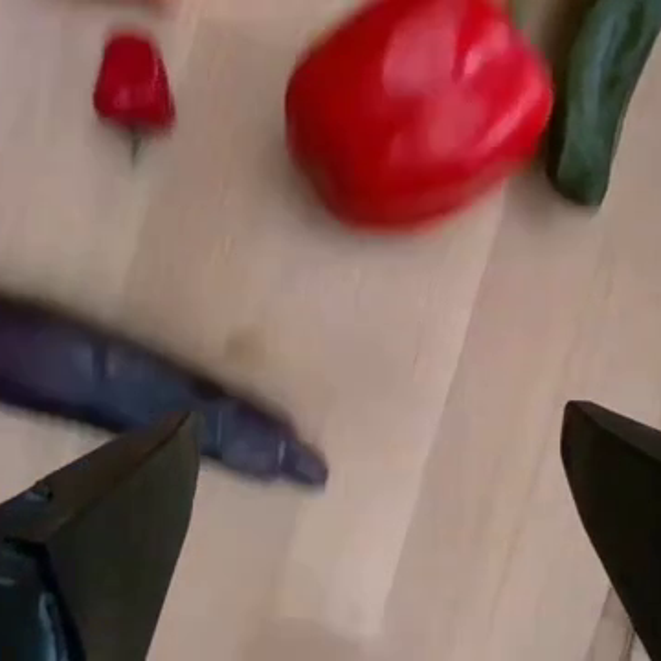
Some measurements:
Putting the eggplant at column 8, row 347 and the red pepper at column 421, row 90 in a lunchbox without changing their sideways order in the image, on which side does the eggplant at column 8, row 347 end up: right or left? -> left
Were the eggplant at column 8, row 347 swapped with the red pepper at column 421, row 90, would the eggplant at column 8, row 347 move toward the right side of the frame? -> yes
